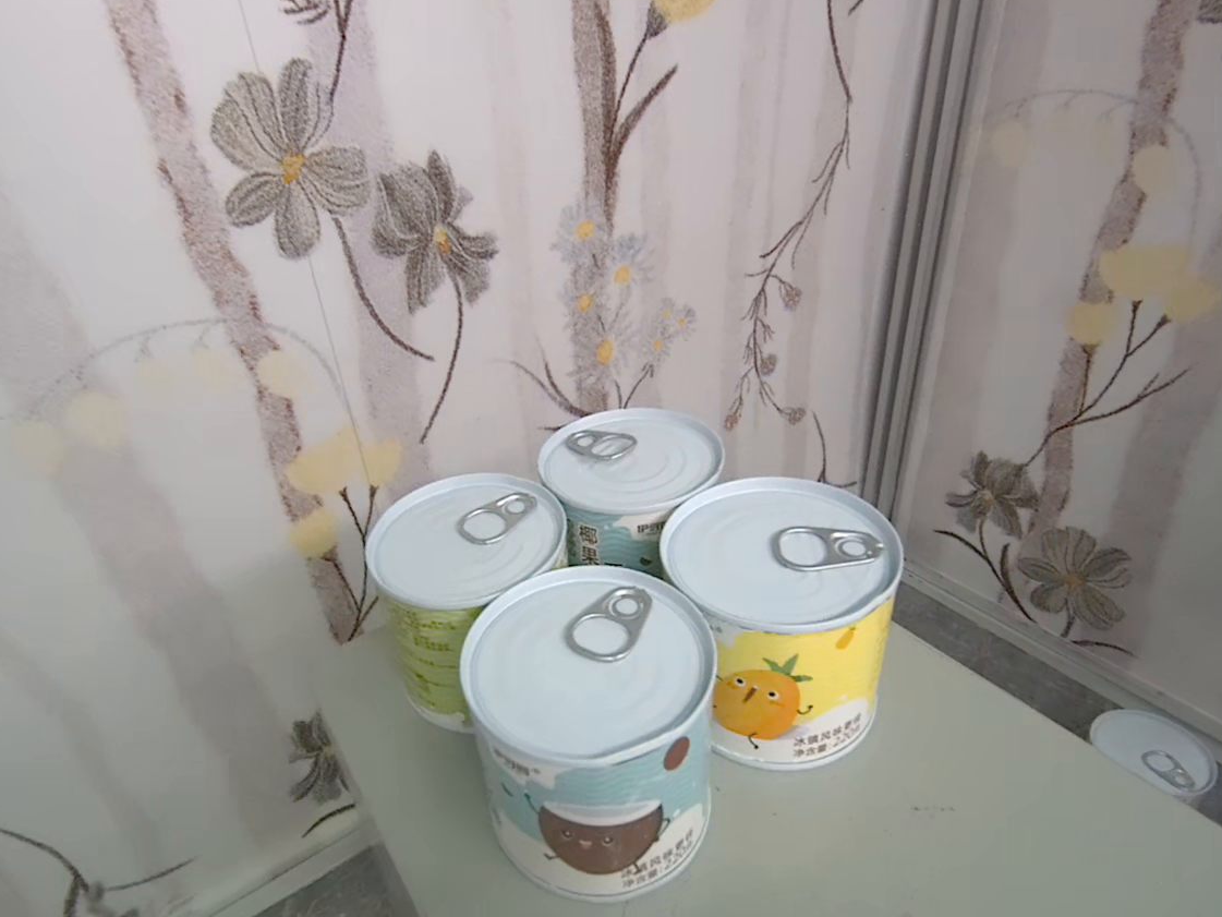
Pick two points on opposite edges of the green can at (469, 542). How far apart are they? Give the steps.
Actual size ≈ 8.2 cm
Edge pixels: (400, 668), (507, 475)
Size in the image = √((507 − 400)² + (668 − 475)²) = 221 px
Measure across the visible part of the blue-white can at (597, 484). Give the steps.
Actual size ≈ 5.9 cm
Edge pixels: (540, 477), (690, 496)
Size in the image = √((690 − 540)² + (496 − 477)²) = 151 px
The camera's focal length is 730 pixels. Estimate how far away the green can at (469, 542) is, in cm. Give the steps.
Depth = focal length × actual size / size in the image = 730 × 8.2 / 221 = 27.1 cm
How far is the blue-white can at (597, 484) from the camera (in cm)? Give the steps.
Depth = focal length × actual size / size in the image = 730 × 5.9 / 151 = 28.5 cm
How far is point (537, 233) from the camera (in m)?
0.560
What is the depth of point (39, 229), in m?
0.401
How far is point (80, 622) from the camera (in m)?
0.498
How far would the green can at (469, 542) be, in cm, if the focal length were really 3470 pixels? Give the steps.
Depth = focal length × actual size / size in the image = 3470 × 8.2 / 221 = 128.8 cm
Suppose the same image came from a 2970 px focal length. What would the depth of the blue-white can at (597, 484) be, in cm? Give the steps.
Depth = focal length × actual size / size in the image = 2970 × 5.9 / 151 = 116.0 cm
